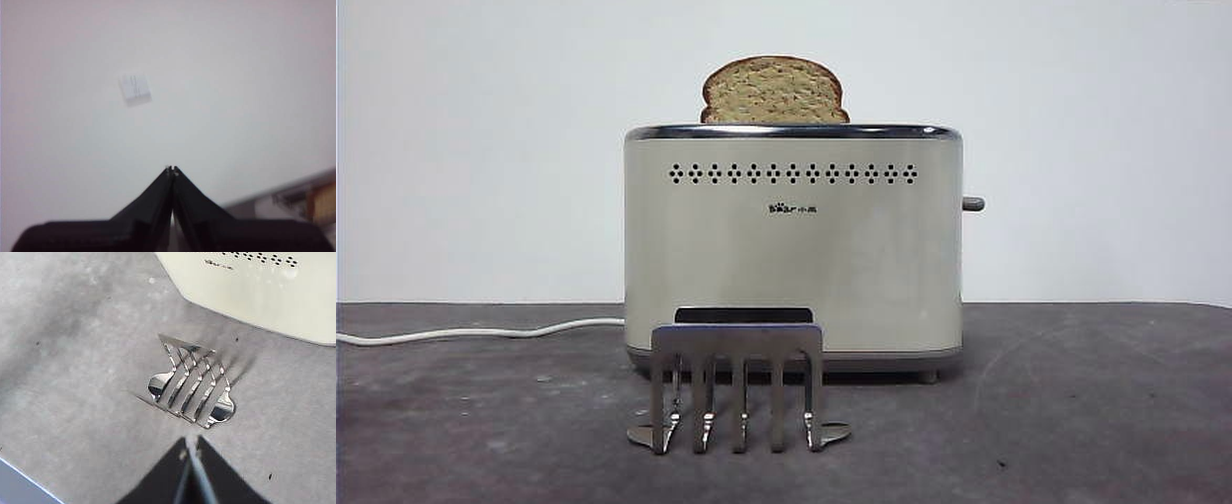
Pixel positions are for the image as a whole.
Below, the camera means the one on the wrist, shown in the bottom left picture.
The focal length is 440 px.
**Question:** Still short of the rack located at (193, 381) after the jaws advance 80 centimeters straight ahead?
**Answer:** No

